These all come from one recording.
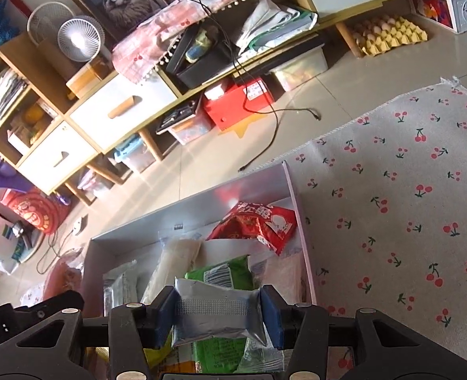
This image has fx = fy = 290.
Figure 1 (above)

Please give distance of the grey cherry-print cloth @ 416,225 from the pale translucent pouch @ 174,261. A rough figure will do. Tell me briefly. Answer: Roughly 21 cm in a straight line.
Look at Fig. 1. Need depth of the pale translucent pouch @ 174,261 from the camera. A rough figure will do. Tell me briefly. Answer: That's 26 cm.
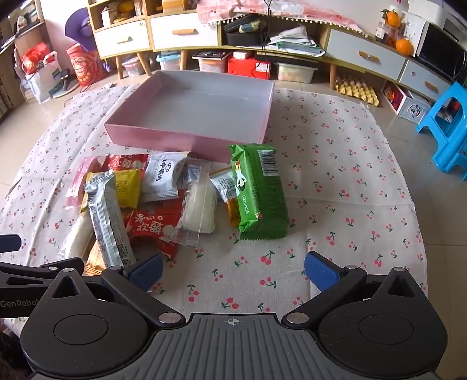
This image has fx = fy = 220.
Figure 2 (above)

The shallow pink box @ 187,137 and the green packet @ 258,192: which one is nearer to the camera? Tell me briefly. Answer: That's the green packet.
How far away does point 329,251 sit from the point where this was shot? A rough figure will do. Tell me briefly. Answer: 24 cm, roughly.
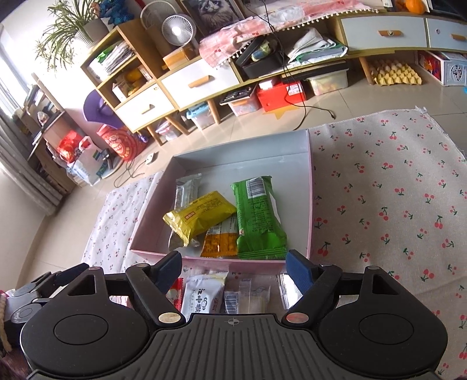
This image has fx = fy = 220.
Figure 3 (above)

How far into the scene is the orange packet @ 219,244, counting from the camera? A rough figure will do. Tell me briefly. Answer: Somewhere near 27 cm.
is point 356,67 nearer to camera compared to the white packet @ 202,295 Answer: no
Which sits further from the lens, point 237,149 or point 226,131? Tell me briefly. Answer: That would be point 226,131.
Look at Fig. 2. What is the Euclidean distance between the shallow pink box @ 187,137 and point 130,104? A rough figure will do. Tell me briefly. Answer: Close to 17 cm.
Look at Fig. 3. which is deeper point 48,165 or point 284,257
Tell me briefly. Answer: Farther: point 48,165
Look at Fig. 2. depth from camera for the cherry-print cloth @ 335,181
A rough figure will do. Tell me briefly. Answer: The cherry-print cloth @ 335,181 sits about 30 cm away.
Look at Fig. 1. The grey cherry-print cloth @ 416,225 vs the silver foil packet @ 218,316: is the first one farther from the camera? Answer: yes
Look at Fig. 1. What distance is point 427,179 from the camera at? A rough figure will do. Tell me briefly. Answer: Approximately 22 cm.
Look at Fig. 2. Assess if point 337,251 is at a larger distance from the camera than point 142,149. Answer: no
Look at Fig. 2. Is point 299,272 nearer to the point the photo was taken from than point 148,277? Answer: no
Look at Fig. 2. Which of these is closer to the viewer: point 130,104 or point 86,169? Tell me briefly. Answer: It looks like point 86,169 is nearer.
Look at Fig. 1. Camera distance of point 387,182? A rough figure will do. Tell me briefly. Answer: 24 cm, roughly.
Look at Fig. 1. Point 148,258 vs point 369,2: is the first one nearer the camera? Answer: yes
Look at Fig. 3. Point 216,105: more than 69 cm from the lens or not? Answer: yes
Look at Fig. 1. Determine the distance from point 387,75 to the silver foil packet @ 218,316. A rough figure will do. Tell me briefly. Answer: 97 cm or so.
